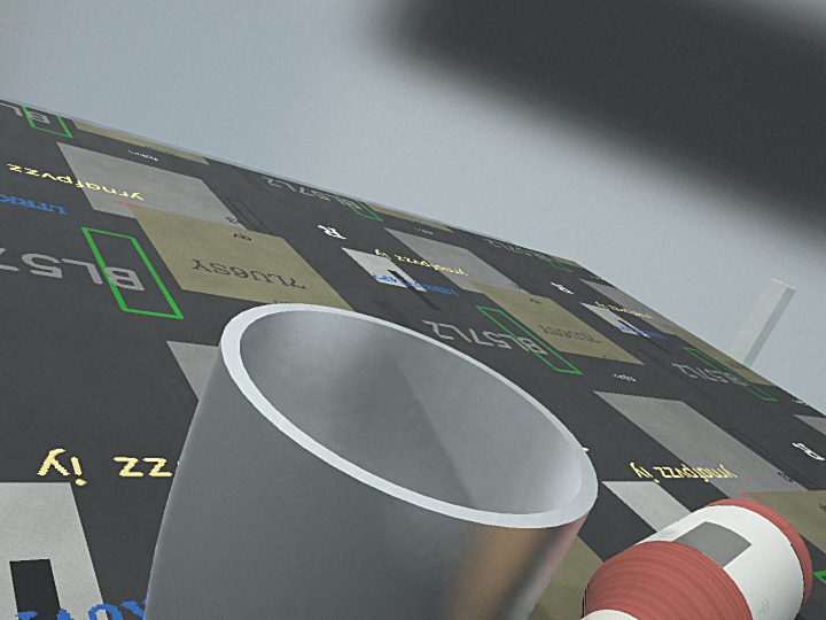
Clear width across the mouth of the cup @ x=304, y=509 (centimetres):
9
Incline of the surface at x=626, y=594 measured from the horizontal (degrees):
42
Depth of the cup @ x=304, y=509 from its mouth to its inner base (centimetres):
8
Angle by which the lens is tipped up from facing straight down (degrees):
74
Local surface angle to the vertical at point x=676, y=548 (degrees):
68
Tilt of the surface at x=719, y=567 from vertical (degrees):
83
